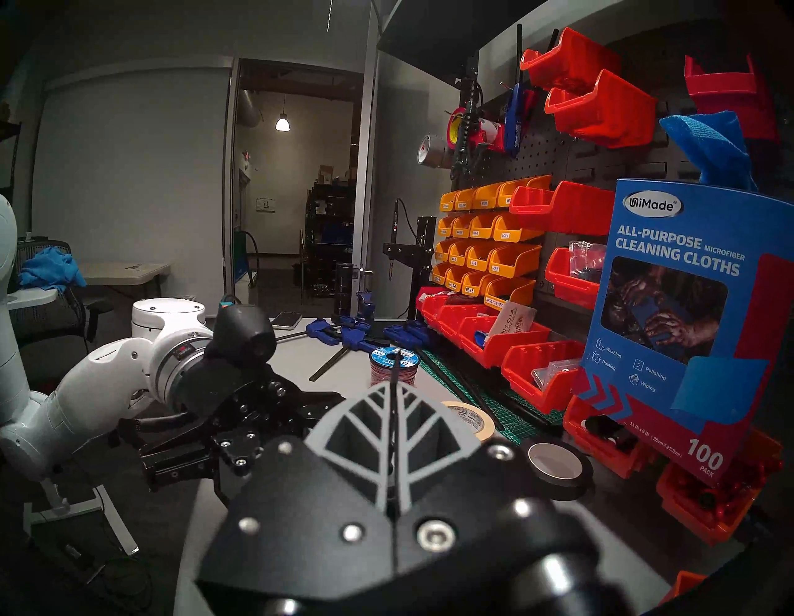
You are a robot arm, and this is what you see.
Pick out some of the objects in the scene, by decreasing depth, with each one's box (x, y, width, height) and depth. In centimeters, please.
red plastic bin: [437, 303, 59, 44]; 72.3 cm
yellow plastic bin: [488, 244, 53, 34]; 68.4 cm
yellow plastic bin: [493, 212, 51, 30]; 67.2 cm
yellow plastic bin: [484, 277, 52, 33]; 63.9 cm
red plastic bin: [459, 316, 92, 52]; 55.2 cm
wire spool: [370, 346, 49, 40]; 54.8 cm
green cutting mat: [420, 350, 144, 95]; 51.4 cm
red plastic bin: [501, 340, 84, 74]; 49.0 cm
wire spool: [442, 401, 53, 41]; 48.9 cm
red plastic bin: [510, 181, 105, 54]; 43.5 cm
red plastic bin: [520, 27, 101, 67]; 39.0 cm
black tape roll: [519, 435, 74, 66]; 38.3 cm
red plastic bin: [545, 247, 54, 63]; 37.4 cm
red plastic bin: [545, 70, 111, 78]; 35.2 cm
red plastic bin: [563, 396, 95, 83]; 28.4 cm

